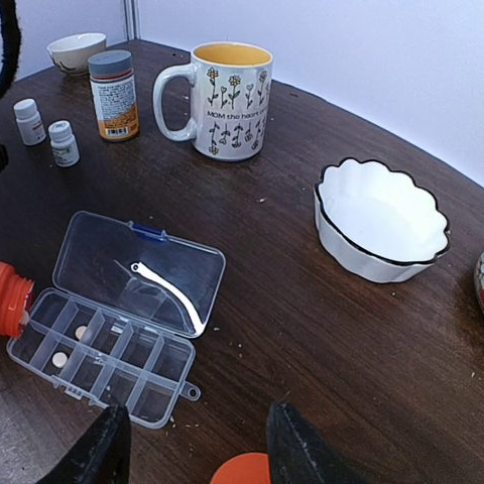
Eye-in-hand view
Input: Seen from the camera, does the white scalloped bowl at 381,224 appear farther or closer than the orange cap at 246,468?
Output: farther
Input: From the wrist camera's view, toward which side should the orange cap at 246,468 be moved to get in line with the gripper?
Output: left
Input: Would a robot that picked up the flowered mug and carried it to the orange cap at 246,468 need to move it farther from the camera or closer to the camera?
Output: closer
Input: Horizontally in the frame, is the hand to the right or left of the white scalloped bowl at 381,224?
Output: left
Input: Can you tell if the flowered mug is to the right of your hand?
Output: yes
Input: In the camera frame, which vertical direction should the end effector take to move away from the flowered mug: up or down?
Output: down
